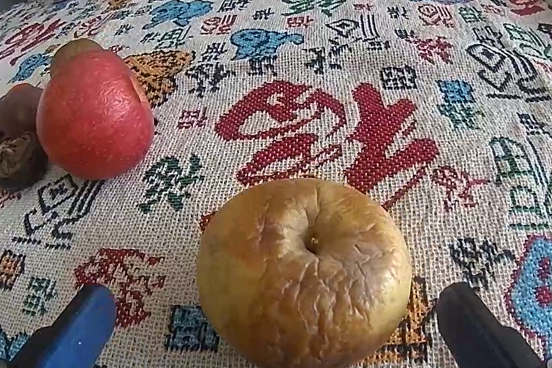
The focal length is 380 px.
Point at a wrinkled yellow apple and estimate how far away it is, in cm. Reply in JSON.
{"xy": [304, 273], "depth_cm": 9.7}
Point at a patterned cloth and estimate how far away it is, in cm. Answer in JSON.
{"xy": [538, 172], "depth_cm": 16.5}
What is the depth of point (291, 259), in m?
0.100
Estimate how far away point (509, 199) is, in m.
0.157
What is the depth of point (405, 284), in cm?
10.1
